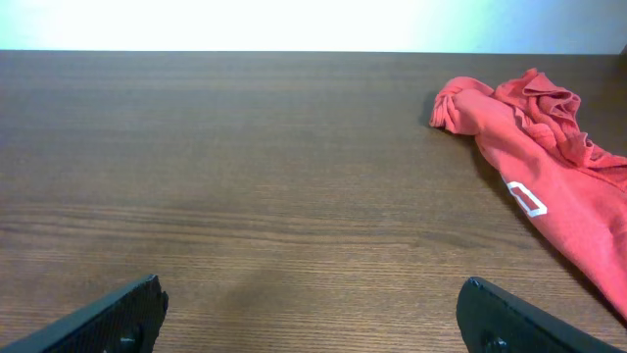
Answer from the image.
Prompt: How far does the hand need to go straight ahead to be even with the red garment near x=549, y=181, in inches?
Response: 7.3 in

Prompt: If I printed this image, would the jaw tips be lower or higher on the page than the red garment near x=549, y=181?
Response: Lower

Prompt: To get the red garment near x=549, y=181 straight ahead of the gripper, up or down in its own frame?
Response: Down

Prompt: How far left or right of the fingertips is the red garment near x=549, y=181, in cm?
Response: Right 21.2 cm

